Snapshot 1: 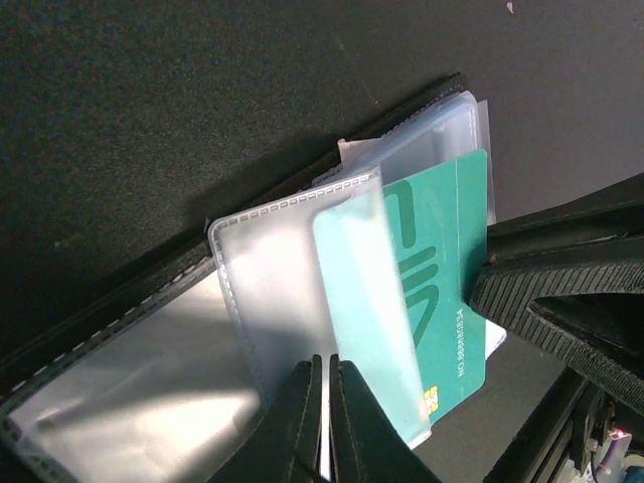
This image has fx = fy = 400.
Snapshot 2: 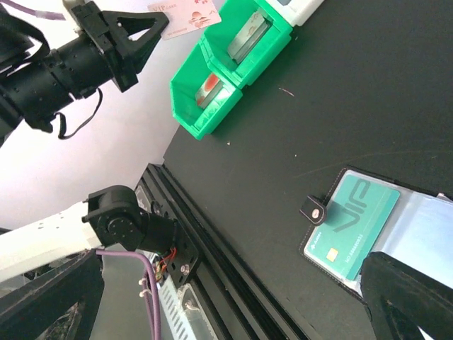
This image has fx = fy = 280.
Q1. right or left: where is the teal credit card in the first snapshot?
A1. right

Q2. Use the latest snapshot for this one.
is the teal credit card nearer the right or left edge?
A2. right

